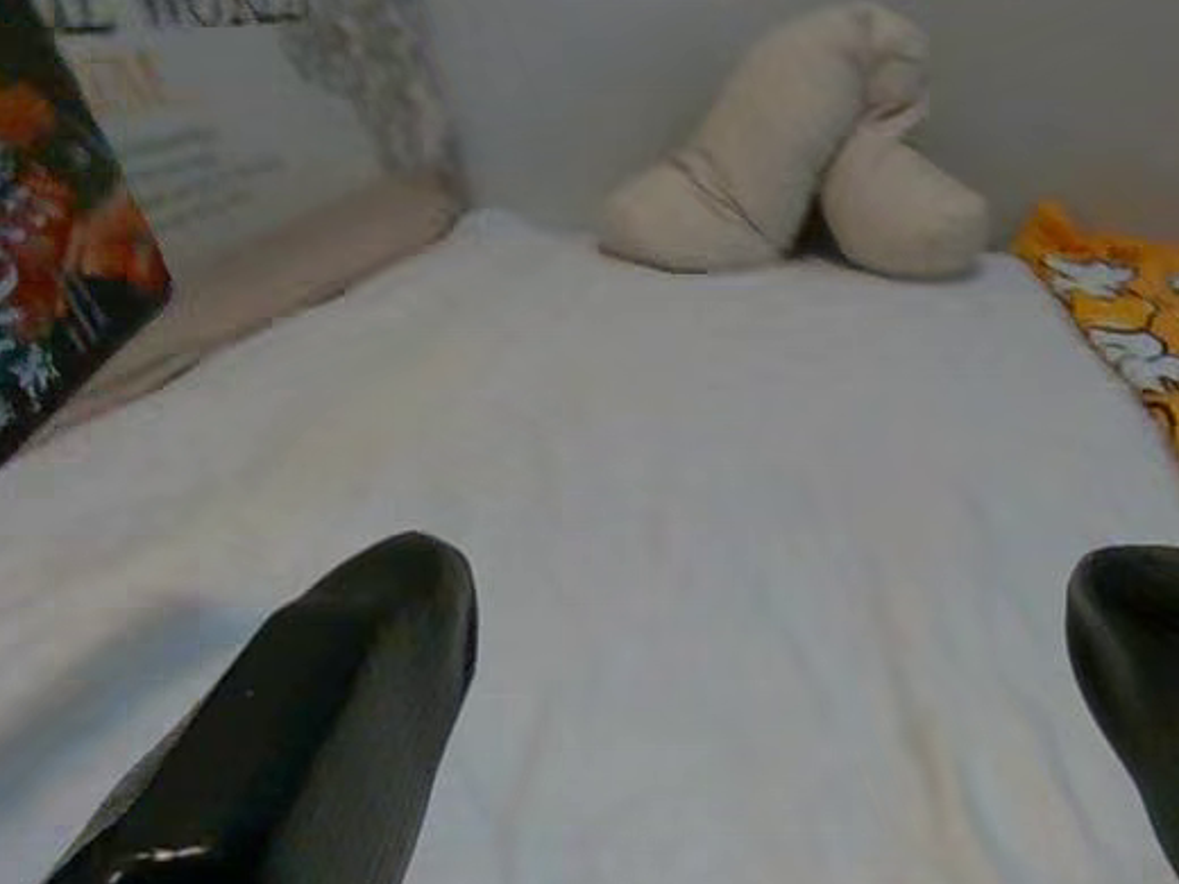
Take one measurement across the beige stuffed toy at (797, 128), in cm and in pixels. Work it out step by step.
Physical size: about 25.7 cm
Opposite edges: (794, 242), (801, 17)
Size in pixels = sqrt((801 - 794)^2 + (242 - 17)^2) = 225 px
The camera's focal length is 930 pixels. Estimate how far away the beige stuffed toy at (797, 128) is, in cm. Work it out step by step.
Distance from the camera = focal length * physical size / size in pixels = 930 * 25.7 / 225 = 106.2 cm
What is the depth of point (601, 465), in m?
0.638
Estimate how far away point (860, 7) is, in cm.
107.9
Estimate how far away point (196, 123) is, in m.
0.842
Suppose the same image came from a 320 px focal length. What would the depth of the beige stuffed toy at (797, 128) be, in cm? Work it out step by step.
Distance from the camera = focal length * physical size / size in pixels = 320 * 25.7 / 225 = 36.6 cm
